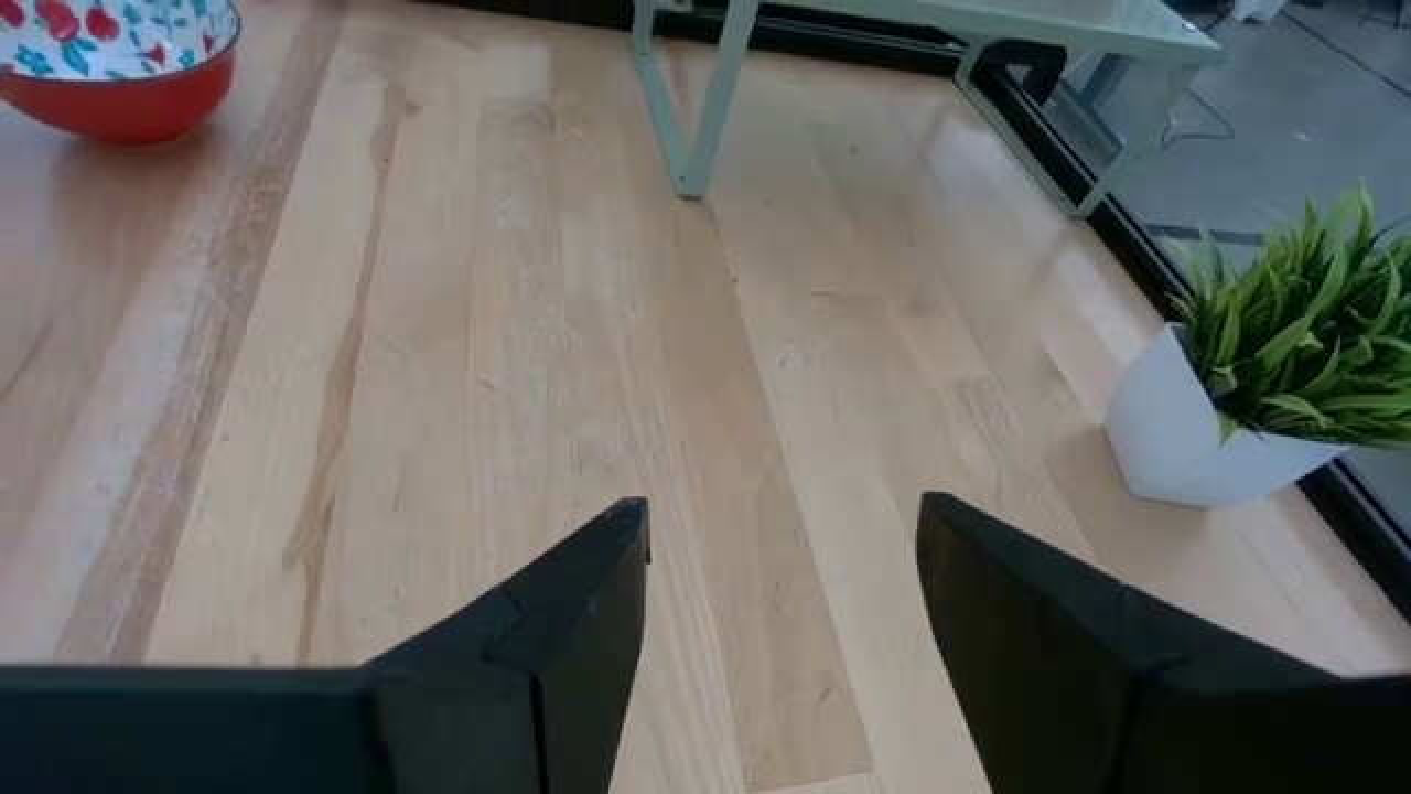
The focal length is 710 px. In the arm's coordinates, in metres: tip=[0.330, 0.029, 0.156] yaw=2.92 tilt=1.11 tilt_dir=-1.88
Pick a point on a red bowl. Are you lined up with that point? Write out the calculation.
Red bowl: at (144, 109)
Where the gripper would land if it went straight down: below the picture
Offset right in the picture ≈ -0.266 m
Offset up in the picture ≈ 0.269 m
Picture right, in the arm's axes = (cos(yaw), sin(yaw)) = (cos(2.92), sin(2.92)) = (-0.976, 0.220)
Picture up, in the arm's axes = (-sin(yaw), cos(yaw)) = (-0.220, -0.976)
Move = offset right × picture right + offset up × picture up = -0.266 × (-0.976, 0.220) + 0.269 × (-0.220, -0.976) = (0.200, -0.321) m
New position = tip + move = (0.330, 0.029) + (0.200, -0.321) = (0.530, -0.292) m
Distance to move = √(0.200² + (-0.321)²) = 0.378 m
Lined up (within 0.02 m)? 0.378 ≥ 0.02, so no
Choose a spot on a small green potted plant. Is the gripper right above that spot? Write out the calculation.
Small green potted plant: at (1266, 384)
Where the gripper would land if it went straight down: below the picture
Offset right in the picture ≈ 0.233 m
Offset up in the picture ≈ 0.140 m
Picture right, in the arm's axes = (cos(yaw), sin(yaw)) = (cos(2.92), sin(2.92)) = (-0.976, 0.220)
Picture up, in the arm's axes = (-sin(yaw), cos(yaw)) = (-0.220, -0.976)
Move = offset right × picture right + offset up × picture up = 0.233 × (-0.976, 0.220) + 0.140 × (-0.220, -0.976) = (-0.258, -0.085) m
New position = tip + move = (0.330, 0.029) + (-0.258, -0.085) = (0.072, -0.056) m
Distance to move = √((-0.258)² + (-0.085)²) = 0.272 m
Lined up (within 0.02 m)? 0.272 ≥ 0.02, so no
